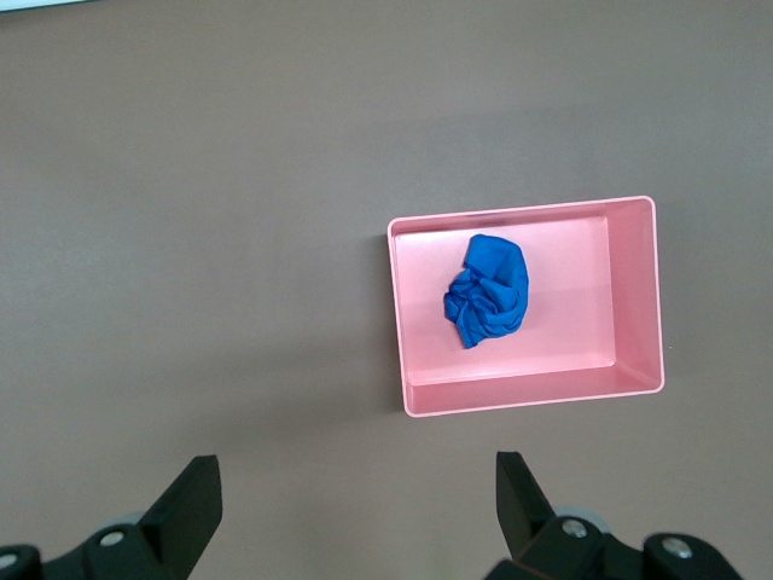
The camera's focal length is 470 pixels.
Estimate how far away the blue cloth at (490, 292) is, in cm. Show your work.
Physical size ~ 15.3 cm
Edges: (465, 347), (514, 243)
Size in the image = sqrt((514 - 465)**2 + (347 - 243)**2) = 115 px
Depth = focal length * physical size / size in the image = 470 * 15.3 / 115 = 62.5 cm
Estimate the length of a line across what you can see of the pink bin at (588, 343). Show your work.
Physical size ~ 32.9 cm
Edges: (396, 318), (657, 295)
Size in the image = sqrt((657 - 396)**2 + (318 - 295)**2) = 262 px
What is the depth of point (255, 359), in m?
0.66
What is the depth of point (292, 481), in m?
0.67
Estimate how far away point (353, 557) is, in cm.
68.1
